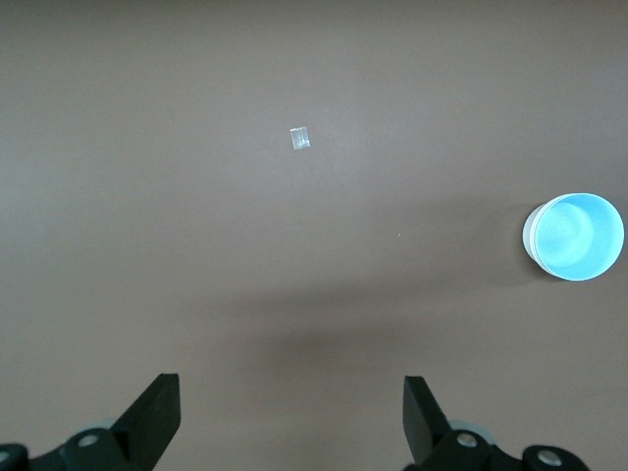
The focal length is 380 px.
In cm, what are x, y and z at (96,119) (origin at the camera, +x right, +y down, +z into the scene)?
(-31.8, -17.4, 54.5)

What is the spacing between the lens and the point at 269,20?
0.524 m

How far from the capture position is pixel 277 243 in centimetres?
56.1

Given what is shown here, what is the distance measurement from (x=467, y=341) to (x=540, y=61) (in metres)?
0.414

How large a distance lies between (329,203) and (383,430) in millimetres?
361

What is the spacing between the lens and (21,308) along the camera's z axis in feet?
1.891

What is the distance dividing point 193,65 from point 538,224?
52.7 cm

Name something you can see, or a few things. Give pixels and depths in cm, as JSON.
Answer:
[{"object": "white bowl", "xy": [530, 233], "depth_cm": 53.0}]

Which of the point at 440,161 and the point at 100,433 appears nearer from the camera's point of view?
the point at 100,433

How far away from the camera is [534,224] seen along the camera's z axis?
0.524 metres

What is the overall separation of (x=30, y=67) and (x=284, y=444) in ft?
2.201

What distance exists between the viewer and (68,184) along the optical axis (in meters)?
0.556

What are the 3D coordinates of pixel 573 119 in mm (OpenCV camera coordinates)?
(364, -171, 535)

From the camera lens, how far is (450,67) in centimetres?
52.7

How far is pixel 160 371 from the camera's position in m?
0.583

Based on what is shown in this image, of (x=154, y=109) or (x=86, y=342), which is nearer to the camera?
(x=154, y=109)

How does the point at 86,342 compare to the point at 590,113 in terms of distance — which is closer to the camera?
the point at 590,113

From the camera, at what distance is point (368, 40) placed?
524 mm
